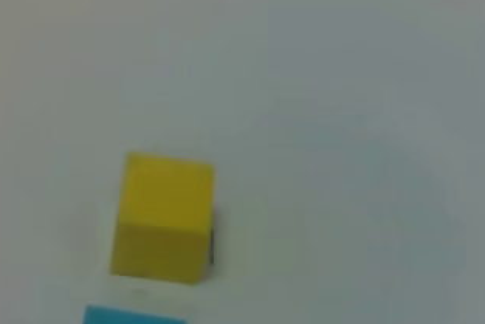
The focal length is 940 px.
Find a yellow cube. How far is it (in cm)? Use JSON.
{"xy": [166, 196], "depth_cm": 40.4}
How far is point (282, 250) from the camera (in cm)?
45.3
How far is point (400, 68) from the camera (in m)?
0.558
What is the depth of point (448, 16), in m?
0.600
